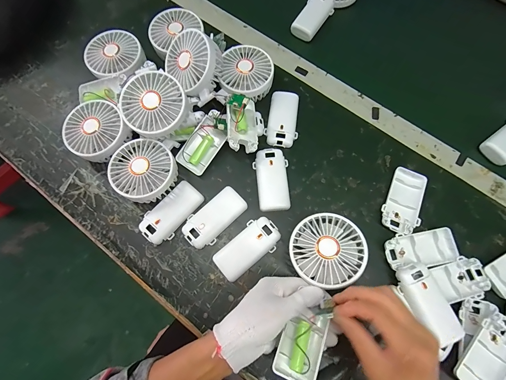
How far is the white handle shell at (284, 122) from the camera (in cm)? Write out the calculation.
Edges: (286, 91), (281, 147)
Physical size ≈ 8.9 cm
Apparent size = √((286 - 281)² + (147 - 91)²) = 56 px
Focal length ≈ 260 px
Distance from the camera = focal length × physical size / apparent size = 260 × 8.9 / 56 = 41.3 cm
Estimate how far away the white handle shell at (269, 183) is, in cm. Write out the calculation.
Edges: (269, 148), (273, 210)
Physical size ≈ 9.2 cm
Apparent size = √((273 - 269)² + (210 - 148)²) = 62 px
Distance from the camera = focal length × physical size / apparent size = 260 × 9.2 / 62 = 38.6 cm
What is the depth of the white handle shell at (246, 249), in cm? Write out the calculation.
Edges: (219, 269), (275, 225)
Physical size ≈ 9.7 cm
Apparent size = √((275 - 219)² + (269 - 225)²) = 71 px
Distance from the camera = focal length × physical size / apparent size = 260 × 9.7 / 71 = 35.5 cm
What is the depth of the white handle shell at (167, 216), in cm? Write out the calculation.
Edges: (146, 238), (195, 188)
Physical size ≈ 10.0 cm
Apparent size = √((195 - 146)² + (238 - 188)²) = 70 px
Distance from the camera = focal length × physical size / apparent size = 260 × 10.0 / 70 = 37.1 cm
